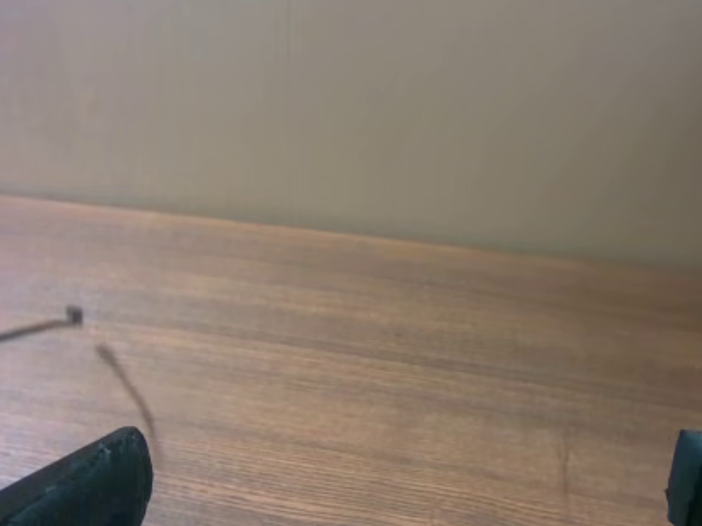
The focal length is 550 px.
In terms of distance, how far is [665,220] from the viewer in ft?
1.871

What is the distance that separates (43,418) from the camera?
1.232 feet

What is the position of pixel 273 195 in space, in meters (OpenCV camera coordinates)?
(-0.090, -0.081, 0.667)

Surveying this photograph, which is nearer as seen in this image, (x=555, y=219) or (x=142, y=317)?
(x=142, y=317)

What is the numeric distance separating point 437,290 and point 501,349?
0.349ft

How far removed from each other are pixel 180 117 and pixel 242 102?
8.0 centimetres

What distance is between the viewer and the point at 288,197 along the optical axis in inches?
26.13

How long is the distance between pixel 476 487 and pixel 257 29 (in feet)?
1.619

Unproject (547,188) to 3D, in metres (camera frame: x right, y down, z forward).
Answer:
(0.218, -0.083, 0.586)

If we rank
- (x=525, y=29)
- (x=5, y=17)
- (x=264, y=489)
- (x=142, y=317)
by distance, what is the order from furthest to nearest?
1. (x=5, y=17)
2. (x=525, y=29)
3. (x=142, y=317)
4. (x=264, y=489)

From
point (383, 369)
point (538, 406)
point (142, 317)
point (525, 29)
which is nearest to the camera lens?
point (538, 406)

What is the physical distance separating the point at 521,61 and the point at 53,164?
22.44 inches

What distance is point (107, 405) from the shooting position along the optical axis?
1.267 feet

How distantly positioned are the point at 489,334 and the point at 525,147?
22.8 centimetres

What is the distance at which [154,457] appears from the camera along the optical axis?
1.128 ft

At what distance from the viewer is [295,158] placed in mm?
640

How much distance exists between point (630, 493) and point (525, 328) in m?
0.177

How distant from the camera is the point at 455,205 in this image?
0.620m

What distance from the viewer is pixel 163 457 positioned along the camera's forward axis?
343 millimetres

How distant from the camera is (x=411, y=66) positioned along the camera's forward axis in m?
0.565

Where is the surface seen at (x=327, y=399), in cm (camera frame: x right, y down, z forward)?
(-1.5, 9.5, 38.8)

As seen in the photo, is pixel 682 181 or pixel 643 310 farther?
pixel 682 181

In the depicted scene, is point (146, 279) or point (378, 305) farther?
point (146, 279)
